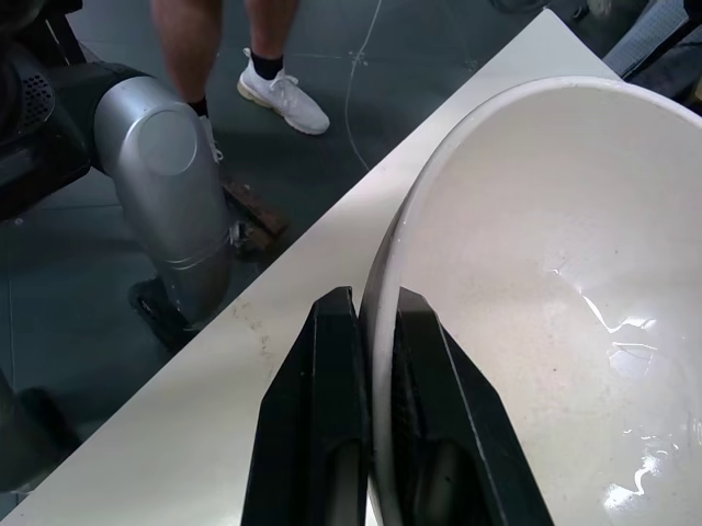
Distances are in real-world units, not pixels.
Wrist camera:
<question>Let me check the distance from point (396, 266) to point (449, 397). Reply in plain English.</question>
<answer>Estimated: 23 mm.</answer>
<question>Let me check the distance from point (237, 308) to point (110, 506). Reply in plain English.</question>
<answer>Estimated: 103 mm.</answer>
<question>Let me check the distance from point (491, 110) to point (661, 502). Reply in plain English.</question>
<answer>Estimated: 131 mm.</answer>
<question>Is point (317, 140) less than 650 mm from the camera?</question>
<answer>Nope</answer>
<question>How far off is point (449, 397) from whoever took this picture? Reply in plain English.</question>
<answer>Its depth is about 62 mm.</answer>
